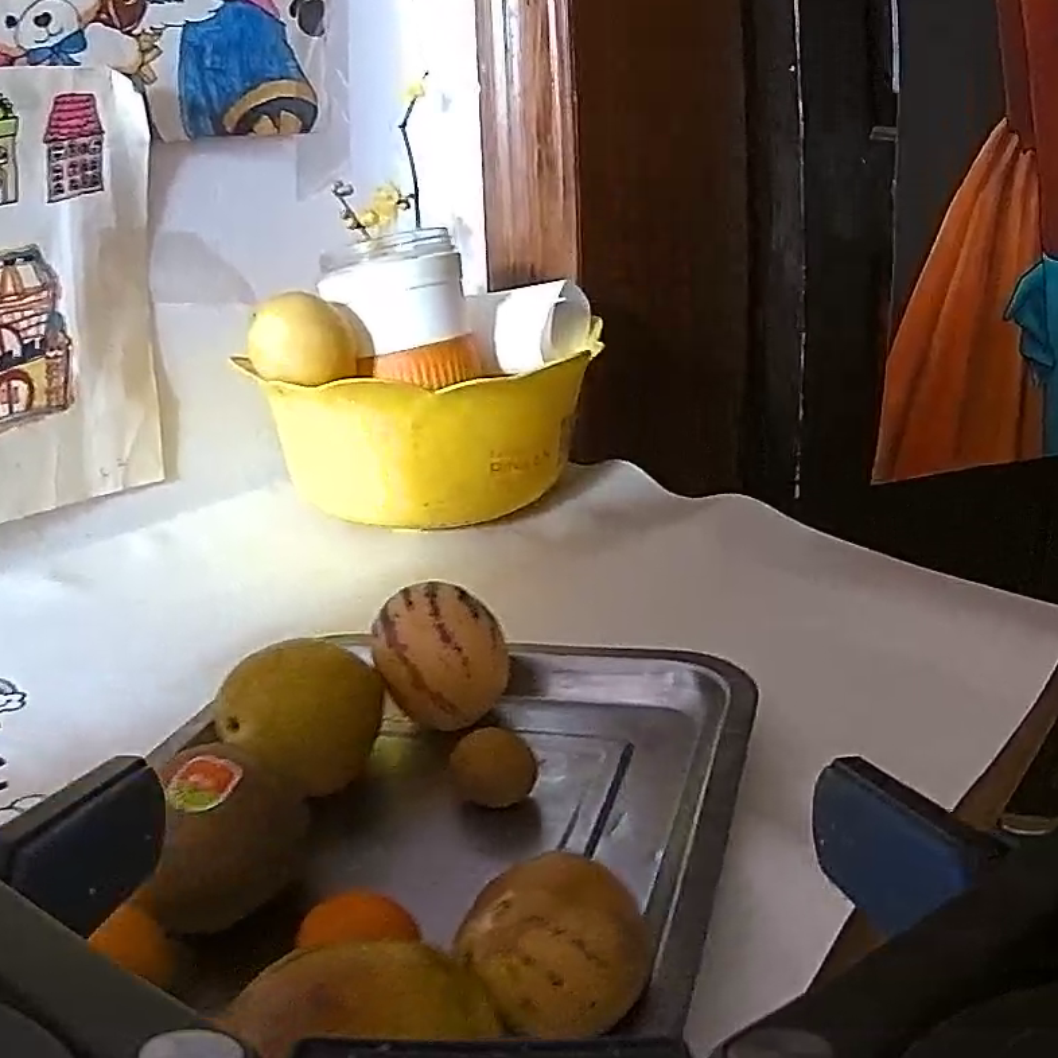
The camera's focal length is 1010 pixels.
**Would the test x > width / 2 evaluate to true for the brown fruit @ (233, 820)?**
no

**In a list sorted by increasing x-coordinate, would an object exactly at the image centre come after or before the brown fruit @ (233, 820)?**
after

